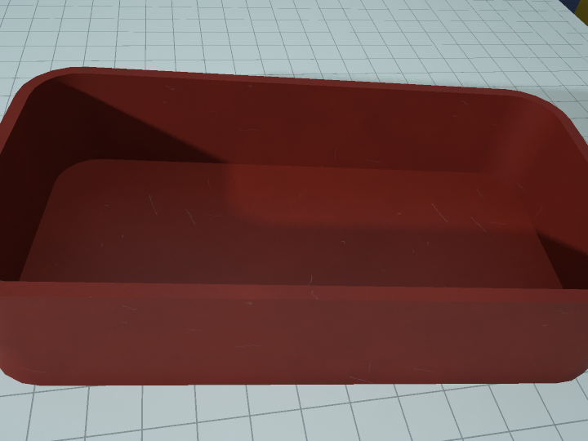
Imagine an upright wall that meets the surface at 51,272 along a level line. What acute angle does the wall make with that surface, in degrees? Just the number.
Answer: 90
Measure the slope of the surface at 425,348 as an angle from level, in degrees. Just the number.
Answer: 90
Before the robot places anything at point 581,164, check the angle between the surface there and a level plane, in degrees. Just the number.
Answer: 90
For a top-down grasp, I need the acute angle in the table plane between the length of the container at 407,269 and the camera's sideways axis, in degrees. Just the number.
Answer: 3
